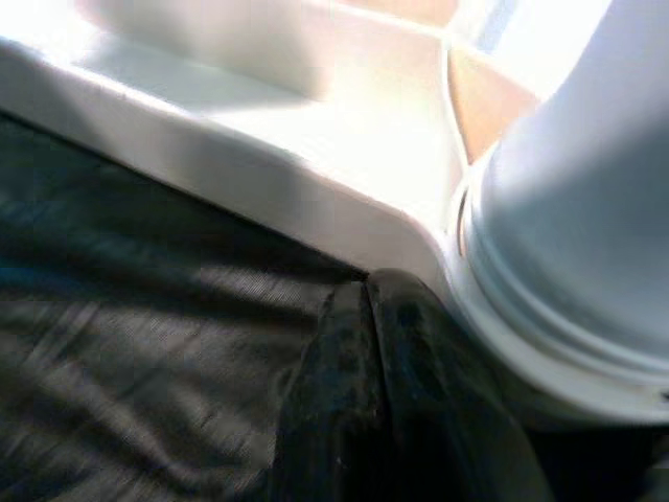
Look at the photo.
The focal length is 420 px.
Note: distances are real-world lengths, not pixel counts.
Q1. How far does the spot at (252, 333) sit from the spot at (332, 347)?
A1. 44 millimeters

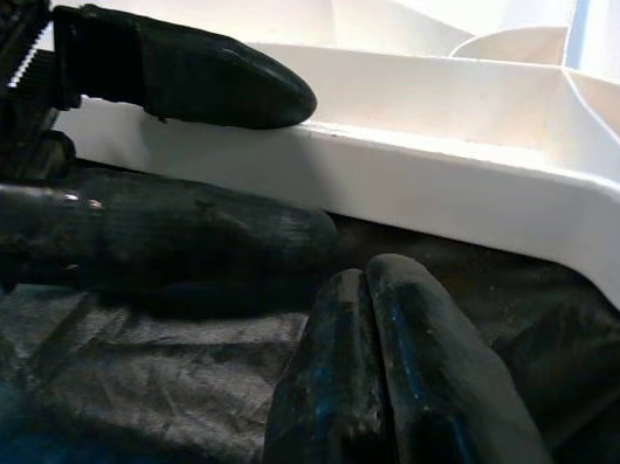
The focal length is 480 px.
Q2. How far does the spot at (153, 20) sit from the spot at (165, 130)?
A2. 33 millimeters

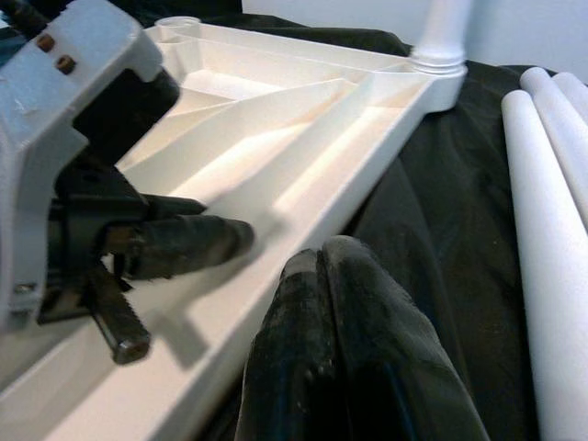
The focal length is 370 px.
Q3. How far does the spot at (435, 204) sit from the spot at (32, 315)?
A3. 222 millimeters

